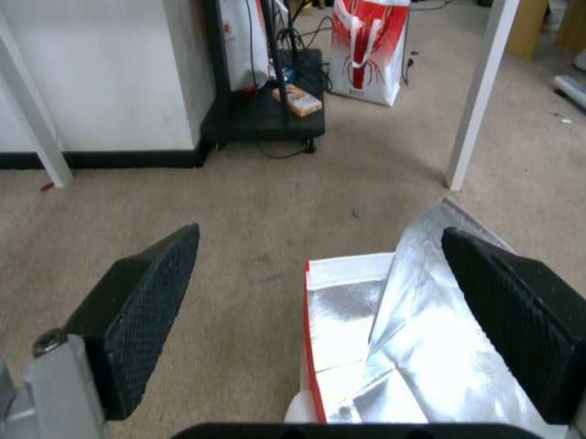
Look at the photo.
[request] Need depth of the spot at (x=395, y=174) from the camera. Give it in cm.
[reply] approximately 90.0cm
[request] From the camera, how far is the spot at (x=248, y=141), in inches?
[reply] approximately 38.4in
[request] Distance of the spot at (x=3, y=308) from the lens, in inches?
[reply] approximately 25.1in
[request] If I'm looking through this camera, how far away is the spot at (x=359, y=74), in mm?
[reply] approximately 1167mm
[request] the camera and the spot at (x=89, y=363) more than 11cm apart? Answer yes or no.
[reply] no
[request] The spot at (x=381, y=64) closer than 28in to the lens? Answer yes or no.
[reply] no
